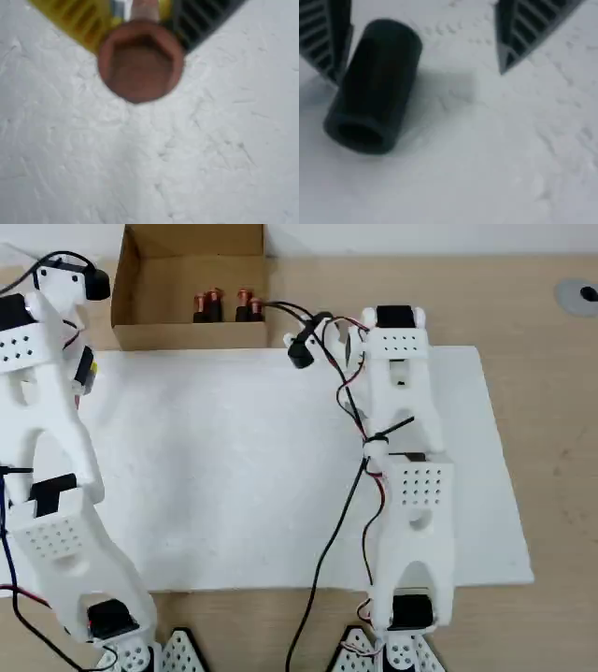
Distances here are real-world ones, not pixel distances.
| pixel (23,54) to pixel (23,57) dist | 3 mm |
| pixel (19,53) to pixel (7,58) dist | 14 mm |
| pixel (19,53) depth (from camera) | 205 mm |
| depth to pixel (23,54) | 204 mm |
